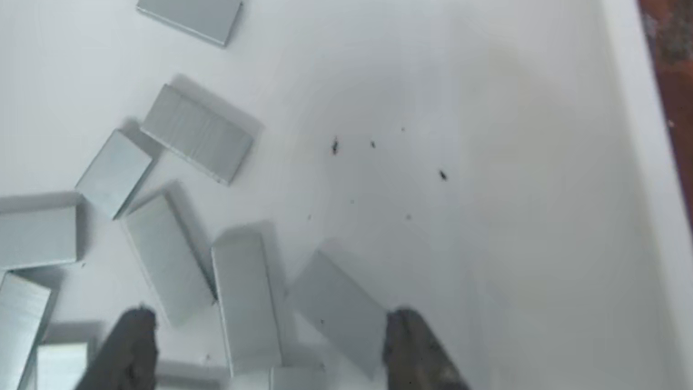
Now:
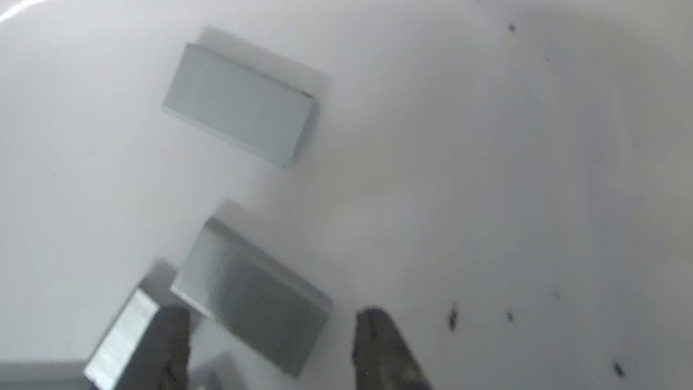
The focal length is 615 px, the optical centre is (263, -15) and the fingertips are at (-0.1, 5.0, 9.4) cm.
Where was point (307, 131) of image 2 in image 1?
[237, 22]
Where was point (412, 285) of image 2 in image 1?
[308, 127]
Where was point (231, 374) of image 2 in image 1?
[179, 191]
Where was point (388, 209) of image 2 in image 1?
[291, 77]
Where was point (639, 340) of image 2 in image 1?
[456, 156]
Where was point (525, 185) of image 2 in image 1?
[383, 59]
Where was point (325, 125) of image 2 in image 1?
[249, 20]
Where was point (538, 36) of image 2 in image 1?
out of view
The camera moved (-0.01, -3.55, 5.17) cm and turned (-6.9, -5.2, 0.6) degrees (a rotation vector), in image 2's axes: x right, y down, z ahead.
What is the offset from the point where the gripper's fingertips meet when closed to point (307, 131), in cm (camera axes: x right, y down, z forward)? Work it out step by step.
In image 1: (237, 22)
Lens distortion: small
Without the rotation = (237, 22) rotated by (6.9, 5.2, -0.6) degrees = (293, -52)
Shift in y = -52 - 131 = -183 px
Pixels from centre = -52 - (-15) = -37 px
Depth = (focal length * move down - pixels from centre * move ahead) / shift = (615 * (-3.55) - (-37) * 5.17) / (-183) = (-2183.25 - (-191.29)) / (-183) = -1991.96 / (-183) = 10.9 cm
Right of the camera: about 0.8 cm
Down from the camera: about 2.4 cm
From the fingertips = (right, down, depth) - fingertips = (0.8, 2.4, 10.9) - (-0.1, 5.0, 9.4) = (0.9, -2.6, 1.5) cm
Between the fingers? no
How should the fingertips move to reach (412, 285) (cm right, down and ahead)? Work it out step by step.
In image 1: (308, 127)
Lens distortion: small
Without the rotation = (308, 127) rotated by (6.9, 5.2, -0.6) degrees = (364, 51)
Shift in y = 51 - 285 = -234 px
Pixels from centre = 51 - (-15) = 66 px
Depth = (focal length * move down - pixels from centre * move ahead) / shift = (615 * (-3.55) - 66 * 5.17) / (-234) = (-2183.25 - 341.22) / (-234) = -2524.47 / (-234) = 10.8 cm
Right of the camera: about 2.6 cm
Down from the camera: about 4.9 cm
From the fingertips = (right, down, depth) - fingertips = (2.6, 4.9, 10.8) - (-0.1, 5.0, 9.4) = (2.7, -0.1, 1.4) cm
Between the fingers? maybe
